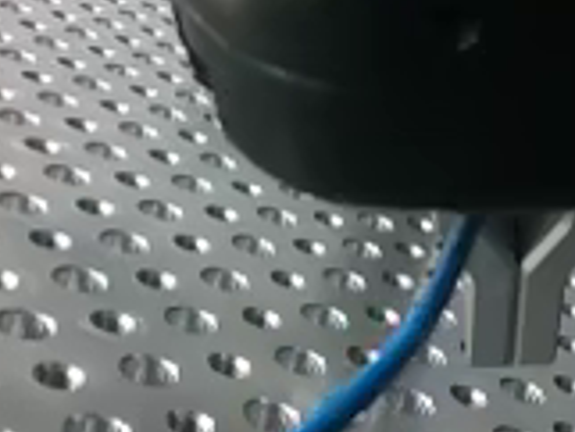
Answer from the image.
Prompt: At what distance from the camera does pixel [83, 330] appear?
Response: Depth: 17.5 cm.

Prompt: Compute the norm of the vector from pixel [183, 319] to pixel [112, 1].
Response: About 21.0 cm apart.

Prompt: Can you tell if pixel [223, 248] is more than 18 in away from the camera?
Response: no

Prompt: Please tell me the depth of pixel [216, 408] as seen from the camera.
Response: Close to 16.5 cm.

